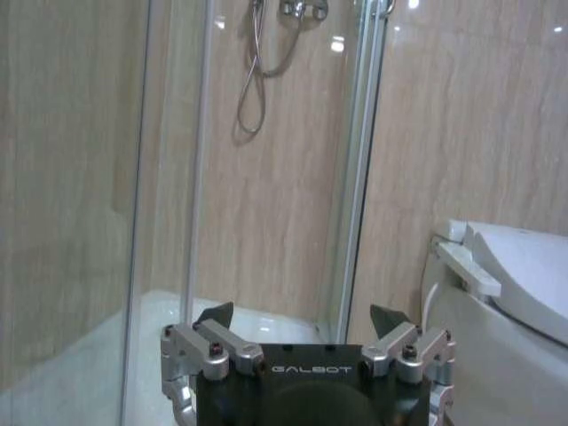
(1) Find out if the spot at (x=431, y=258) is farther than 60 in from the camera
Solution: No.
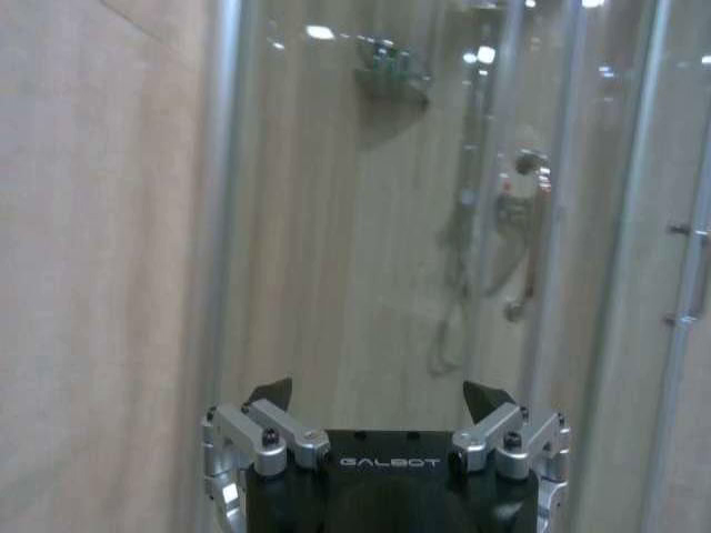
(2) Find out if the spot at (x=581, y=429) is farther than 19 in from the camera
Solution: Yes.
